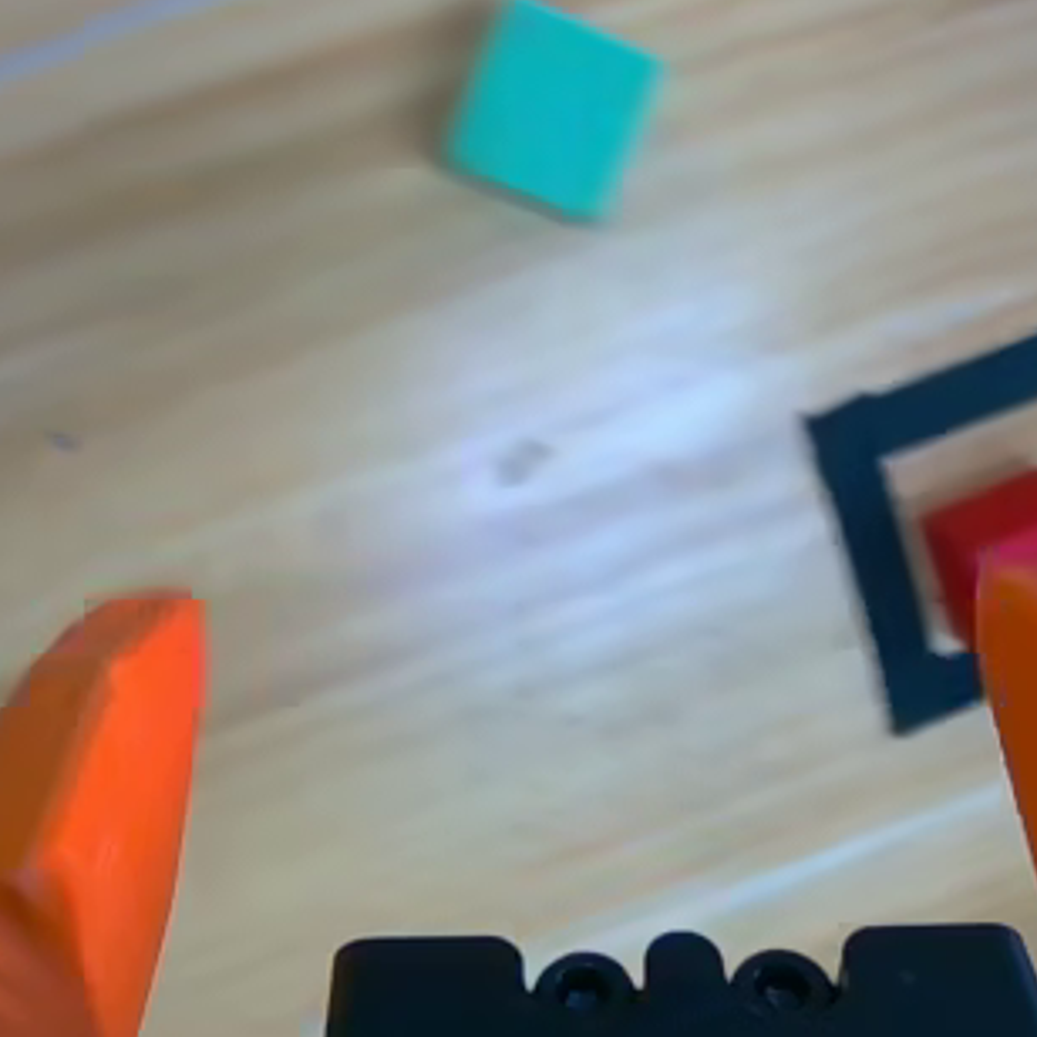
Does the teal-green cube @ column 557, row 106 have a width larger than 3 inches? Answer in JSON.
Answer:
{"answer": false}
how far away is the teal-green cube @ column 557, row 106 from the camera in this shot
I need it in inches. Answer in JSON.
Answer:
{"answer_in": 11.9}
